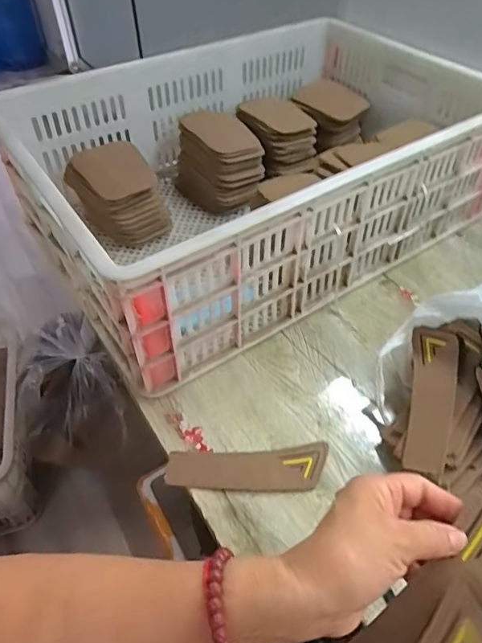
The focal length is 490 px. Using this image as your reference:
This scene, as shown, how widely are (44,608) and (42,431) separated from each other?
2.164 feet

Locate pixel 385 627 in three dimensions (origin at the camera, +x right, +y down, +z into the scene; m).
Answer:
(0.093, 0.196, 0.314)

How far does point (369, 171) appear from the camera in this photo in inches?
19.81

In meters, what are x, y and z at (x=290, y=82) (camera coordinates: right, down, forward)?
(0.091, -0.441, 0.886)

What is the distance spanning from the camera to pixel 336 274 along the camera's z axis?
2.026 feet

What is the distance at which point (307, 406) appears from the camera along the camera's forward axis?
1.737 ft

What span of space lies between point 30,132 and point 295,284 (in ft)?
1.461

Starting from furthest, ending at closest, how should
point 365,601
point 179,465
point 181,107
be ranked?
point 181,107 > point 179,465 > point 365,601

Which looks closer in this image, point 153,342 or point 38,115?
point 153,342

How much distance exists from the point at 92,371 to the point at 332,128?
2.052 ft

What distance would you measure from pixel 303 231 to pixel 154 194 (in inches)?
10.00

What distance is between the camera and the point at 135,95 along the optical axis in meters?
0.740

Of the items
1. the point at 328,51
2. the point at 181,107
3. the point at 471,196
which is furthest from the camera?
the point at 328,51

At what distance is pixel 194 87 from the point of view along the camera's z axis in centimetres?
78.3

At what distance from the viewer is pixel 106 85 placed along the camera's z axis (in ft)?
2.304

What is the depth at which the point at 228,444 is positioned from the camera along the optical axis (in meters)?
0.496

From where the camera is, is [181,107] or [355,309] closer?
[355,309]

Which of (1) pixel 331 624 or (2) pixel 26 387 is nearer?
(1) pixel 331 624

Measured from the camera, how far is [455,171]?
0.633 meters

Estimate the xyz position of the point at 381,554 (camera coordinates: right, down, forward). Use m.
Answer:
(0.078, 0.128, 0.270)

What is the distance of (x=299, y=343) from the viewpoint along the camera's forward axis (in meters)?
0.593

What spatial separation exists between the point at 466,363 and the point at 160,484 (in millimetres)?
582

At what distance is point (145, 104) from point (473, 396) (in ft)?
2.062
